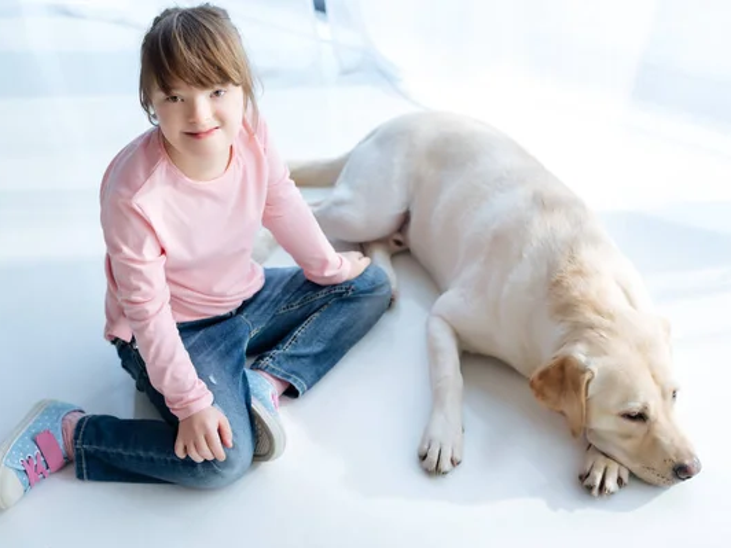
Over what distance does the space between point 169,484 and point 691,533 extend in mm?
978

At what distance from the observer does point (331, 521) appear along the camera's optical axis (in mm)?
1446

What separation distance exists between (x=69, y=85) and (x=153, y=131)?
2.23 metres

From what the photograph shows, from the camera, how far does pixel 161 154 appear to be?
1417mm

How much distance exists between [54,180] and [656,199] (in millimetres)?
1945

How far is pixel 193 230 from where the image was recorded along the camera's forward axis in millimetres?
1485

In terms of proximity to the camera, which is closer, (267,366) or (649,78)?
(267,366)

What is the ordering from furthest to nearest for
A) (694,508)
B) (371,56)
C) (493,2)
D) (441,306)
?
1. (371,56)
2. (493,2)
3. (441,306)
4. (694,508)

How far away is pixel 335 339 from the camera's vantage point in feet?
5.78

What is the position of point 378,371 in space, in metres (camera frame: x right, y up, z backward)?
(0.03, -0.22, -1.78)

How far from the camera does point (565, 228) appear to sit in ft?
5.51

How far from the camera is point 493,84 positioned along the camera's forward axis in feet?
8.98

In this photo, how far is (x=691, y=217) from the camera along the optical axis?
225 cm

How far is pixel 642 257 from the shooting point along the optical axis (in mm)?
2104

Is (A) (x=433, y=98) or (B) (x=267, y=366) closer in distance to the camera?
(B) (x=267, y=366)

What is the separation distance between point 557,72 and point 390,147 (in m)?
0.80

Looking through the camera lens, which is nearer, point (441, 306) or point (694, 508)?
point (694, 508)

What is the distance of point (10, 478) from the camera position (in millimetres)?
1446

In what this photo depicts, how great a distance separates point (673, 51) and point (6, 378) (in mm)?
1928

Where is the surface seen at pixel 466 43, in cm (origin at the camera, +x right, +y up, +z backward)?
(35, 80, -273)

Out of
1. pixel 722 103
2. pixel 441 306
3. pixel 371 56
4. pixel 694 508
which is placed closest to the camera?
pixel 694 508

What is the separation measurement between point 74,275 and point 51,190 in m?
0.59

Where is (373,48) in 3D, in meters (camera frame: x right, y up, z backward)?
(0.03, 0.90, -3.11)
